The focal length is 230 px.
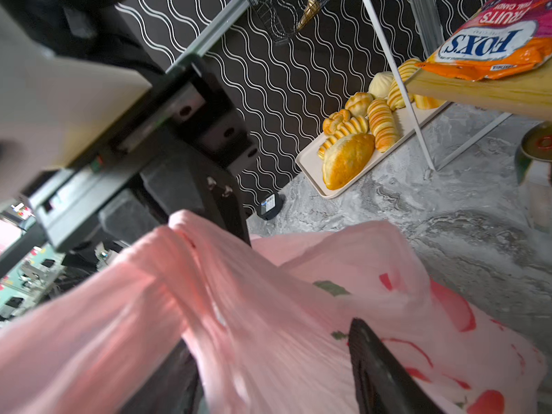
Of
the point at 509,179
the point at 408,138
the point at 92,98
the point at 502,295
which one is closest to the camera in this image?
the point at 92,98

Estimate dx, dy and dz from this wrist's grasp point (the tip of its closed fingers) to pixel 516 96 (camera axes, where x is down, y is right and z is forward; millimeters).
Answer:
(-138, 210, 102)

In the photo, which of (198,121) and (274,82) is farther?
(274,82)

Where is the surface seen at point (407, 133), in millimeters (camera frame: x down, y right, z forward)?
(-144, 276, 476)

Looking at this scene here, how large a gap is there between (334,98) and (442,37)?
0.32m

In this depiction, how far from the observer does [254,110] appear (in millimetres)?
636

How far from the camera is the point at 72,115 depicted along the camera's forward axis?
0.08 meters

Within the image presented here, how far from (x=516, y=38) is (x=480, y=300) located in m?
0.25

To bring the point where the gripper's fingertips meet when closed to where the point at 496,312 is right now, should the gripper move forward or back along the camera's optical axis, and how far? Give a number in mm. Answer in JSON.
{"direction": "forward", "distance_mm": 153}

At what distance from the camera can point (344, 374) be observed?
84 mm

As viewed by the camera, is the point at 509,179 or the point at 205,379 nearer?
the point at 205,379

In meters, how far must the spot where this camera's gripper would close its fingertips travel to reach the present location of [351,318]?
0.03

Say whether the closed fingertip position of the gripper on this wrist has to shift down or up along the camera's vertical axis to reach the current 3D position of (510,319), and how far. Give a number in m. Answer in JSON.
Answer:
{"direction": "down", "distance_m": 0.061}

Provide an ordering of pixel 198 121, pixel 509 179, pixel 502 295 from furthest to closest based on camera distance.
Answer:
pixel 509 179 → pixel 502 295 → pixel 198 121

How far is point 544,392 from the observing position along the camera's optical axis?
202 millimetres

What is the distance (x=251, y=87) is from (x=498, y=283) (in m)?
0.60

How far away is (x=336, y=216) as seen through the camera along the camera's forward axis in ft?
1.59

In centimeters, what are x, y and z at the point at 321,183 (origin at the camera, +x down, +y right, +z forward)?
(-5.5, 11.2, 57.6)

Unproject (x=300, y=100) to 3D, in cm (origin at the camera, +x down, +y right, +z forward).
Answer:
(-28.6, 6.9, 65.0)

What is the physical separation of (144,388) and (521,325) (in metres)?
0.34

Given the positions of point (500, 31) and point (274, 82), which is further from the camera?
point (274, 82)

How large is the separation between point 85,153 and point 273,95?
59.8cm

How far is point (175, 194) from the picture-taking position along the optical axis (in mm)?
95

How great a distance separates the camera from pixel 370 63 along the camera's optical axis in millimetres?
646

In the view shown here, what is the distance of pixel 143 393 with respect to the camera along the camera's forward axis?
0.06 metres

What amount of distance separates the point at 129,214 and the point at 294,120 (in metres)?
0.64

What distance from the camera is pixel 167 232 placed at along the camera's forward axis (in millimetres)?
92
